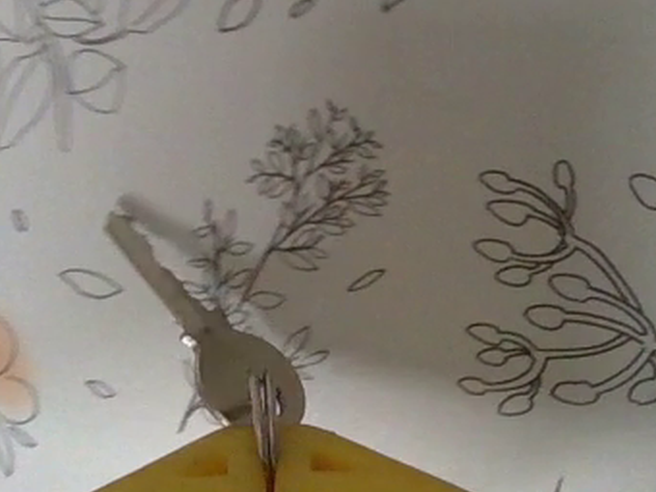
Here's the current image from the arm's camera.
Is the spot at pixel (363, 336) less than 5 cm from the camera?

No.

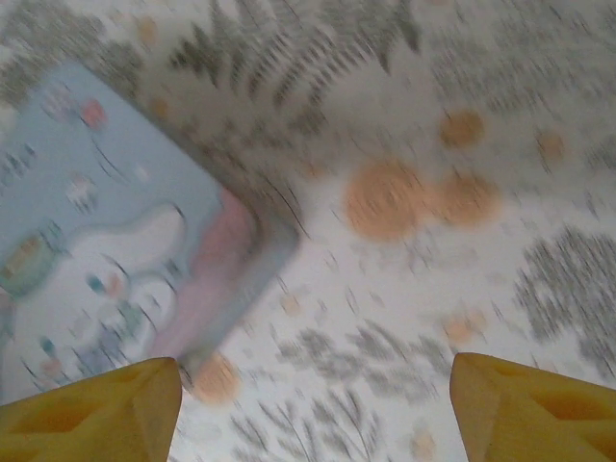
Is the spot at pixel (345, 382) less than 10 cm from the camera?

No.

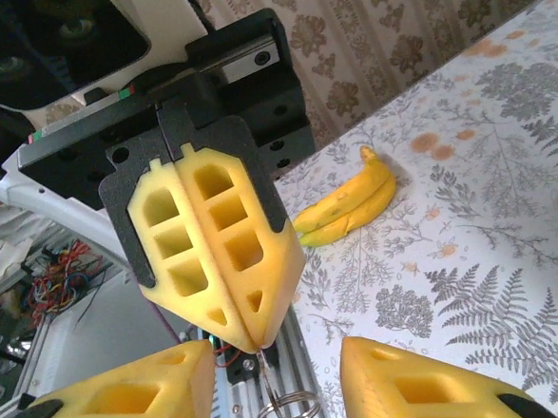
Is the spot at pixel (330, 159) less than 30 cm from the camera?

No.

